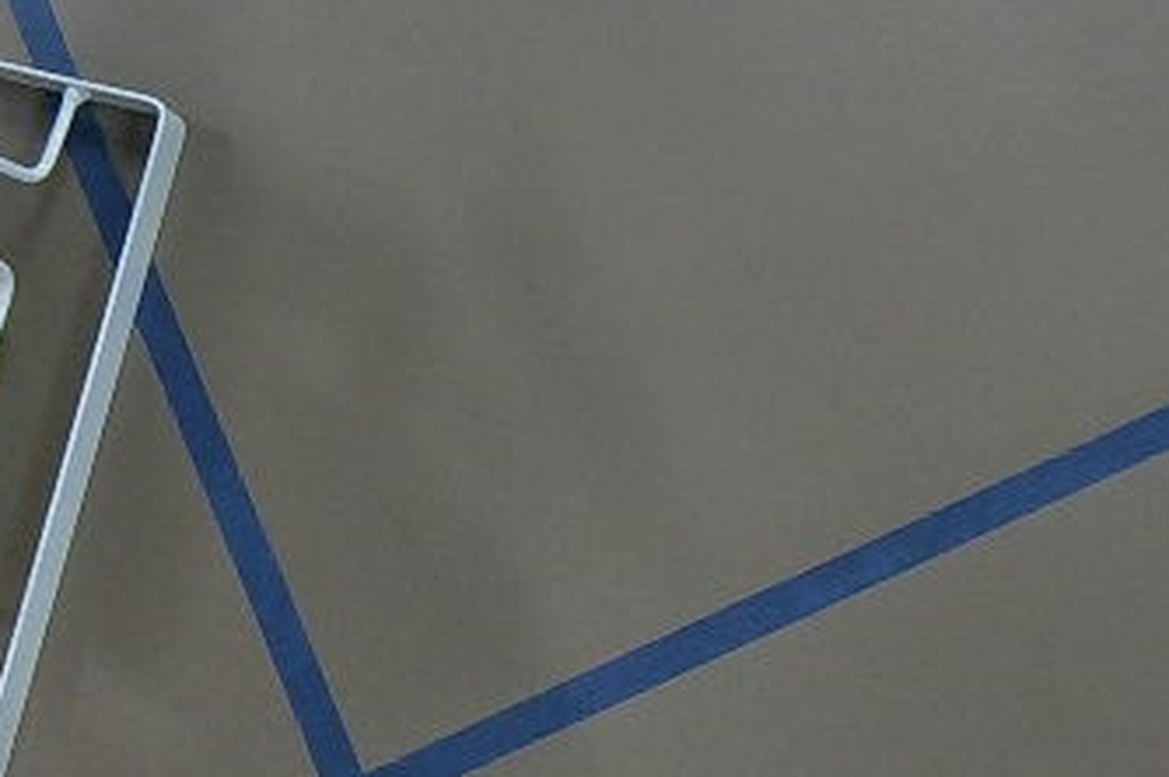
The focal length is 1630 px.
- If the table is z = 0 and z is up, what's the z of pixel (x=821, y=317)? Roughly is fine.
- 0 centimeters
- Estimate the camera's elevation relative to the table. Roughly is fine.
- 39 centimeters
